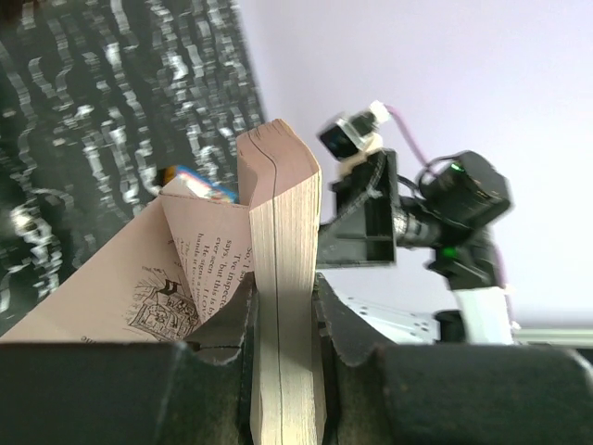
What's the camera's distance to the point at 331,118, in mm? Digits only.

797

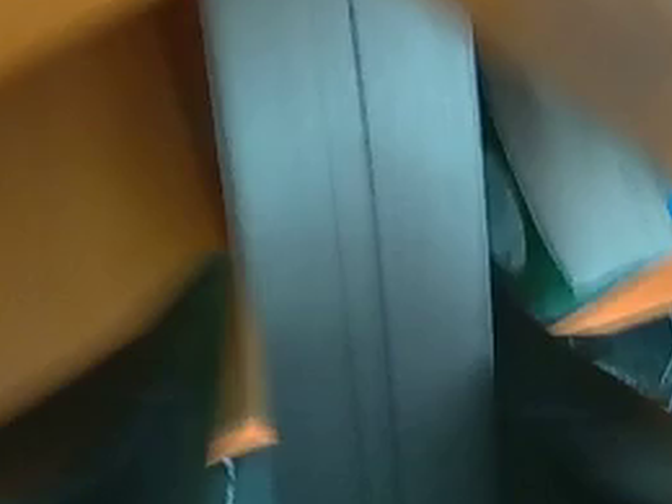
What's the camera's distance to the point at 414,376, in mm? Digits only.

108

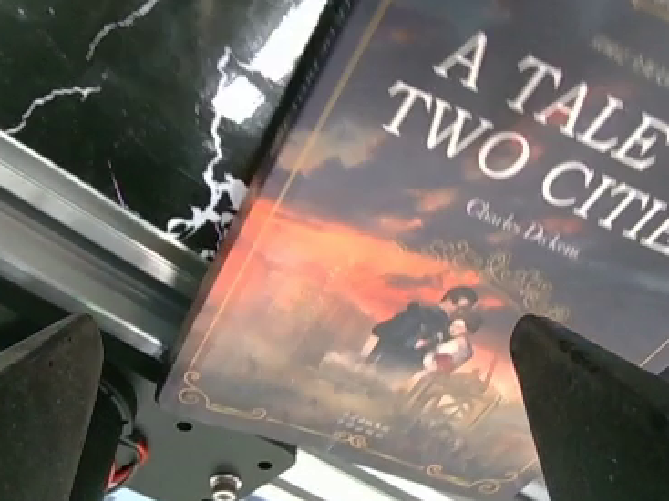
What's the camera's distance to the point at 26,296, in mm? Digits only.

241

